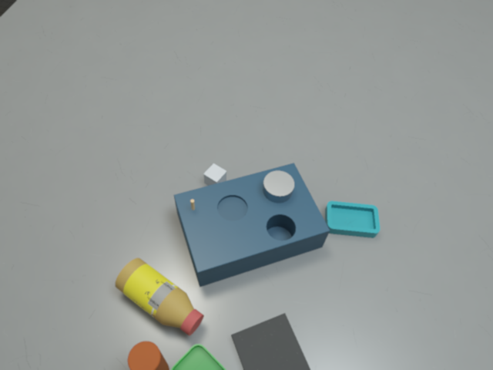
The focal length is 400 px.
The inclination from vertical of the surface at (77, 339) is 90 degrees.
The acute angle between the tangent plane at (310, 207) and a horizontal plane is 0 degrees.
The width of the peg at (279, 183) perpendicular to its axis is 4 cm.
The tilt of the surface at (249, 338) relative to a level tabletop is 0 degrees.
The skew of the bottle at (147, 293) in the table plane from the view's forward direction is 59 degrees.
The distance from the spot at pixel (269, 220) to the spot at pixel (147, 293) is 19 cm.
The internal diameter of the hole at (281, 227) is 4 cm.
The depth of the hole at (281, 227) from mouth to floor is 4 cm.
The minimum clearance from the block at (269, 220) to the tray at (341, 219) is 2 cm.
